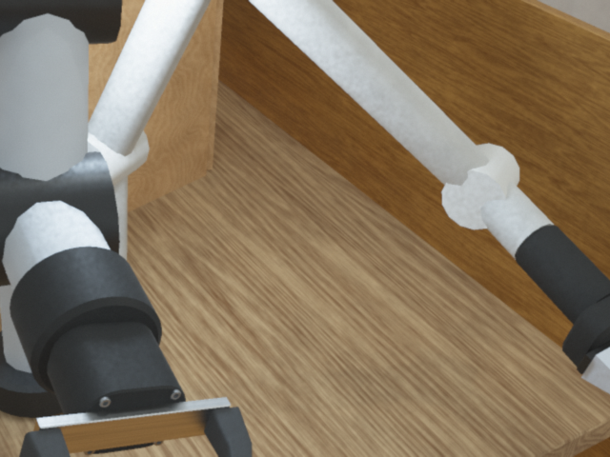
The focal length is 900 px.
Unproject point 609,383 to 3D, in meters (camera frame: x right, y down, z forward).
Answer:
(0.220, 0.112, 0.643)

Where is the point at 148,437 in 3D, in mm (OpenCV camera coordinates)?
(-72, 96, 413)

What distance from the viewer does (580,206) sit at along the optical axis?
37.51 inches

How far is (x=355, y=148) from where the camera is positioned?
1.268 m

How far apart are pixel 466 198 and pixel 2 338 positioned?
16.06 inches

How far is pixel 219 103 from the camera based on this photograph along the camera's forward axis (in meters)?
1.295

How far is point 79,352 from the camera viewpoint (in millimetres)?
412

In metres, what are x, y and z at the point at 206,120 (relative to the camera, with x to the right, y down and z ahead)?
(-0.117, -0.128, 1.068)

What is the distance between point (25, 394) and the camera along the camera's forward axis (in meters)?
0.720

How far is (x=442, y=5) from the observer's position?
3.480ft

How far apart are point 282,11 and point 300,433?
349 millimetres

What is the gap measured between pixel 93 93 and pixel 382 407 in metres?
0.421

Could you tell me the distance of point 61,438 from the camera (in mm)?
378

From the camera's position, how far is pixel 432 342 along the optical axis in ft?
2.890

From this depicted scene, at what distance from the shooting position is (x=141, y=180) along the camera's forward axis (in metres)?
1.017

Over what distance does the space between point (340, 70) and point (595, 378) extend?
294 mm

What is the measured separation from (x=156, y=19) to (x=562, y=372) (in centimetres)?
50.8
